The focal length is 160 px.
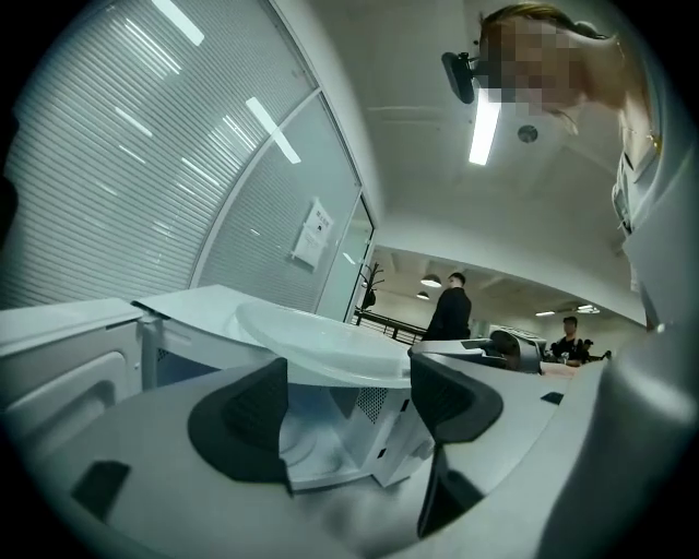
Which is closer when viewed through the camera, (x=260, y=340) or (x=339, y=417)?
(x=260, y=340)

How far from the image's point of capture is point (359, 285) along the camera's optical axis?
7.947ft

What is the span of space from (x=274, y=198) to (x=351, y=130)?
1113 mm

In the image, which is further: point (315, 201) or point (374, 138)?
point (374, 138)

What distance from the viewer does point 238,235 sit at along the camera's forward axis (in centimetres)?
69.5

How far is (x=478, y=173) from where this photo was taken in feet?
6.012

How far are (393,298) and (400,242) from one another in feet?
7.443

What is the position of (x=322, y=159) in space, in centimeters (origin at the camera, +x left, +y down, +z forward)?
(20.6, -88.7, 106.5)

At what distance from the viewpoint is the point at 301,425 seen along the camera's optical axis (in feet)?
0.849

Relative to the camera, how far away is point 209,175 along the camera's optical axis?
1.571ft

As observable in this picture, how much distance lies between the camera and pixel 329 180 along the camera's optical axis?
1199mm

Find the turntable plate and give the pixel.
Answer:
(327, 344)

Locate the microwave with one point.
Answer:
(327, 442)

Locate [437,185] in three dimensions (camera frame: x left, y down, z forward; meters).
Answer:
(-1.477, -1.604, 2.404)

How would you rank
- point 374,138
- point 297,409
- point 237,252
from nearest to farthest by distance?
point 297,409 < point 237,252 < point 374,138

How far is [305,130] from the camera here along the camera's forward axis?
829mm

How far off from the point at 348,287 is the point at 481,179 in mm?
2617

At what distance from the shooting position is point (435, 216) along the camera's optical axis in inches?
93.50

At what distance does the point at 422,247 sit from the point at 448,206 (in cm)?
87.0
